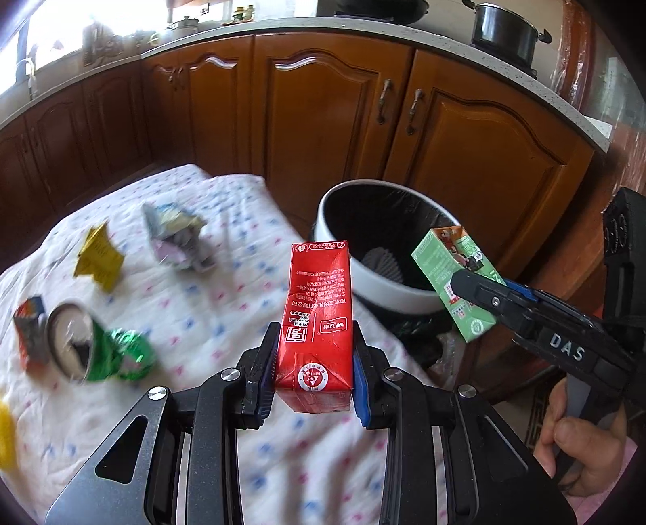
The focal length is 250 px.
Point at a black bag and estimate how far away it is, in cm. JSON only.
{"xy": [360, 219], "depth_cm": 35.5}
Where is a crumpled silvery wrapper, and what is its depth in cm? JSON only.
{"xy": [177, 238], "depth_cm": 20.0}
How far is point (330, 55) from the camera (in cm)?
42.8
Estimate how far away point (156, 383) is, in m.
0.151
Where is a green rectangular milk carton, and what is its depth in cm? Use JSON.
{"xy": [436, 261], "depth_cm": 17.1}
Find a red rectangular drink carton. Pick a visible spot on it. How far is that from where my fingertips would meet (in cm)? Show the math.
Where the fingertips would meet: at (310, 330), depth ≈ 13.1 cm
Red rectangular drink carton: at (317, 323), depth ≈ 10.2 cm
Ahead = object depth - fingertip depth = 10.2 - 13.1 = -2.9 cm
Right of the fingertips ≈ 0.3 cm
Down from the fingertips ≈ -1.1 cm
Total distance = √(ahead² + right² + down²) = √((-2.9)² + 0.3² + (-1.1)²) = 3.1 cm
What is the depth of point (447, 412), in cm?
6.1
